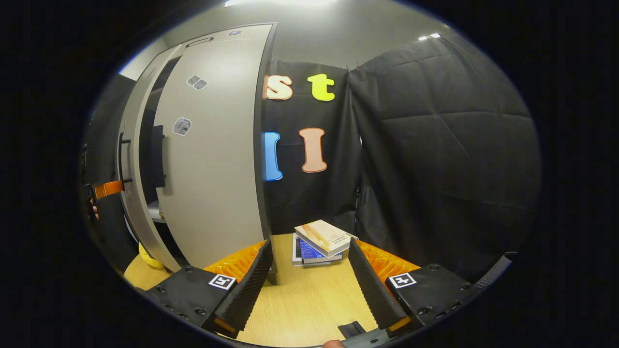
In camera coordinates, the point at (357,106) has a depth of 102.1 cm.
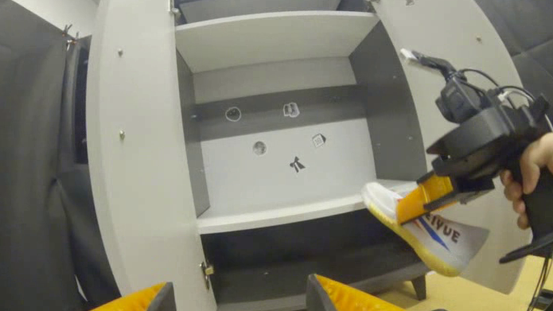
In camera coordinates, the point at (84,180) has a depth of 76.1 cm.
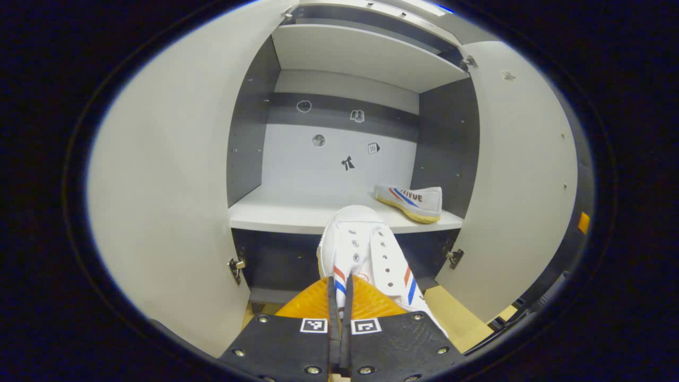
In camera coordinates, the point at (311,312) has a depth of 7.8 cm.
